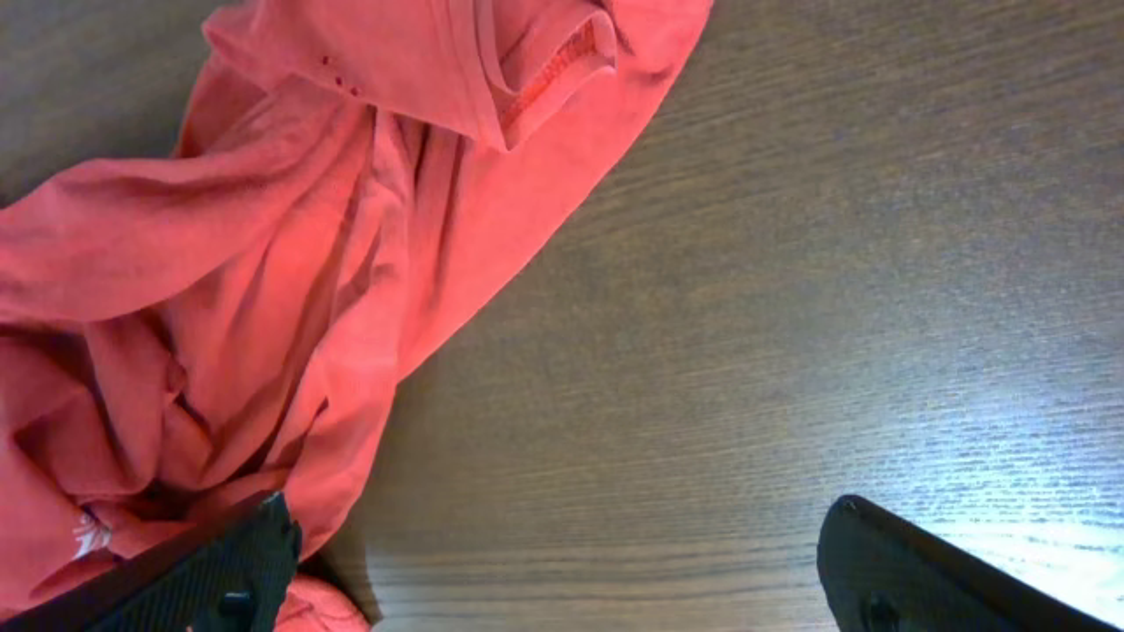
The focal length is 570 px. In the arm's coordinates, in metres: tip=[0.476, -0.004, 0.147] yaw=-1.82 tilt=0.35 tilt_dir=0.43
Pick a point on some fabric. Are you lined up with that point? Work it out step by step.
Fabric: pixel (239, 278)
Going straight down, the gripper lands at: (640, 339)
Gap right in the picture ~ -0.190 m
Gap up in the picture ~ 0.023 m
Picture right, in the arm's axes = (cos(yaw), sin(yaw)) = (cos(-1.82), sin(-1.82)) = (-0.247, -0.969)
Picture up, in the arm's axes = (-sin(yaw), cos(yaw)) = (0.969, -0.247)
Move = gap right * picture right + gap up * picture up = -0.190 * (-0.247, -0.969) + 0.023 * (0.969, -0.247) = (0.069, 0.178) m
New position = tip + move = (0.476, -0.004) + (0.069, 0.178) = (0.545, 0.174) m
Length of the move = sqrt(0.069**2 + 0.178**2) = 0.191 m
Lined up (within 0.02 m)? 0.191 >= 0.02, so no
